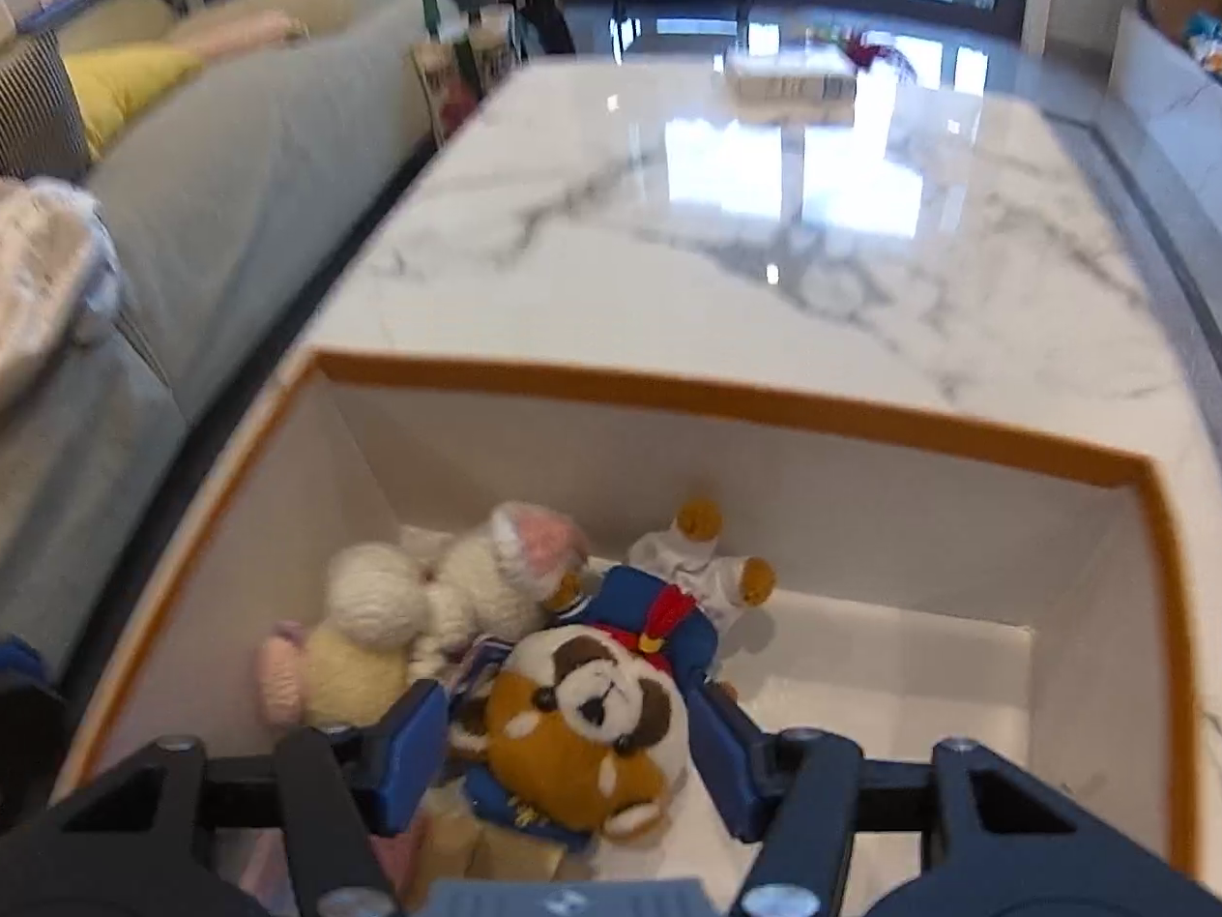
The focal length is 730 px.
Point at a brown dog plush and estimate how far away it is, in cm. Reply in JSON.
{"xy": [578, 727], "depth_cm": 21.9}
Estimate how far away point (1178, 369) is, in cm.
34.2
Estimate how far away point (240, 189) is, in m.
0.837
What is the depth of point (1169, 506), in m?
0.166
